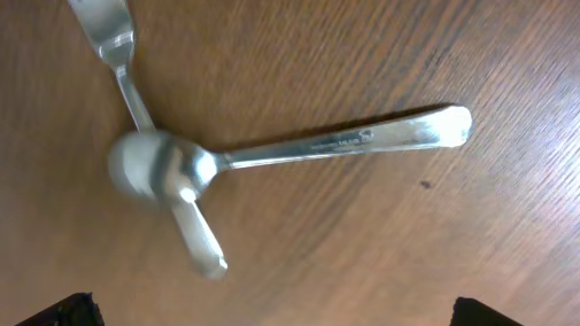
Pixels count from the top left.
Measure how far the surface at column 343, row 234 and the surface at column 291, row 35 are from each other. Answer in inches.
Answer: About 4.2 inches
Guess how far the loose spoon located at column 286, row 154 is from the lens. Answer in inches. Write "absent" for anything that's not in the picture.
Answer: About 7.6 inches
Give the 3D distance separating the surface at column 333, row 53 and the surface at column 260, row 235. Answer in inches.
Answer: About 4.0 inches
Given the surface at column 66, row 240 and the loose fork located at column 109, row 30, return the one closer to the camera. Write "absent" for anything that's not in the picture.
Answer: The loose fork located at column 109, row 30
